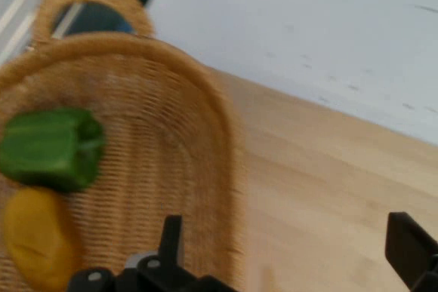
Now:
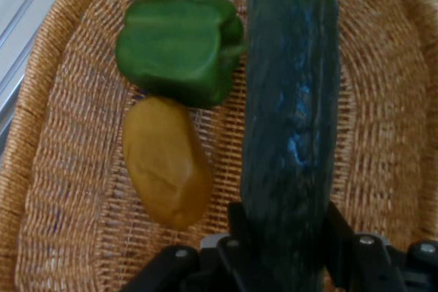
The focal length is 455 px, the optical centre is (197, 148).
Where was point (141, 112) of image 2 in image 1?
[16, 201]
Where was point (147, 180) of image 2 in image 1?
[24, 256]
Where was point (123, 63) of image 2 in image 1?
[1, 164]
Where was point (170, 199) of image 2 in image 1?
[44, 269]
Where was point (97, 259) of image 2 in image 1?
out of view
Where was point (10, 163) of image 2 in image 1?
out of view
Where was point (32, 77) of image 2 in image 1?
out of view
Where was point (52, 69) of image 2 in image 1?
out of view
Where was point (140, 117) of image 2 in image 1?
[16, 204]
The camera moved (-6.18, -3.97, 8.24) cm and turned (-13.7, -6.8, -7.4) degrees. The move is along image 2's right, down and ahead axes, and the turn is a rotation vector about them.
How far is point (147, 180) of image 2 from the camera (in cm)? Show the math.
Same point in image 1: (24, 256)
Lens distortion: small
Without the rotation = (24, 256) rotated by (13.7, 6.8, 7.4) degrees = (82, 125)
Shift in x = 82 - 147 = -65 px
Pixels from centre = 82 - 197 = -115 px
Depth = (focal length * move right - pixels from centre * move ahead) / shift = (455 * (-6.18) - (-115) * 8.24) / (-65) = (-2811.9 - (-947.6)) / (-65) = -1864.3 / (-65) = 28.7 cm
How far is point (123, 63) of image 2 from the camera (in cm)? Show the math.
Same point in image 1: (1, 164)
Lens distortion: small
Without the rotation = (1, 164) rotated by (13.7, 6.8, 7.4) degrees = (65, 34)
Shift in x = 65 - 123 = -58 px
Pixels from centre = 65 - 197 = -132 px
Depth = (focal length * move right - pixels from centre * move ahead) / shift = (455 * (-6.18) - (-132) * 8.24) / (-58) = (-2811.9 - (-1087.68)) / (-58) = -1724.22 / (-58) = 29.7 cm
